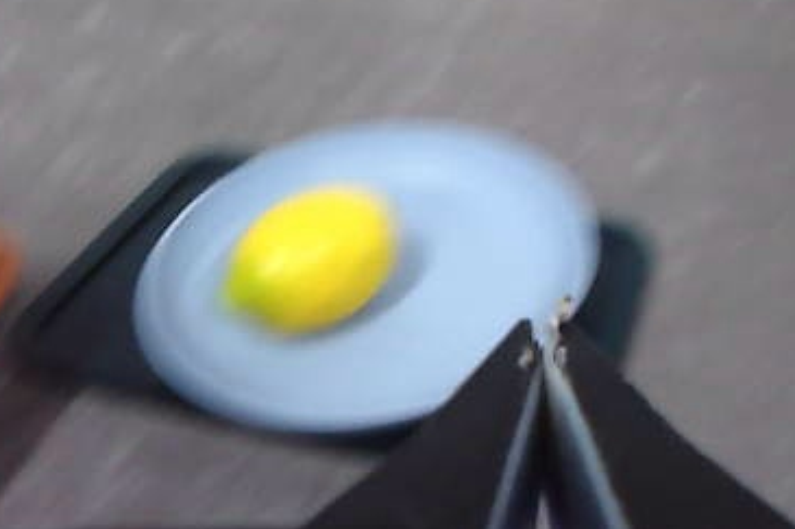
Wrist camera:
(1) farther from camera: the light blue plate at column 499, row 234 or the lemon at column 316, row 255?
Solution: light blue plate
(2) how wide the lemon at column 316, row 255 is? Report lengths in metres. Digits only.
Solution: 0.076
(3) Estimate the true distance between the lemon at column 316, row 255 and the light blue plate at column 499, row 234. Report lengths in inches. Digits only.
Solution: 4.1
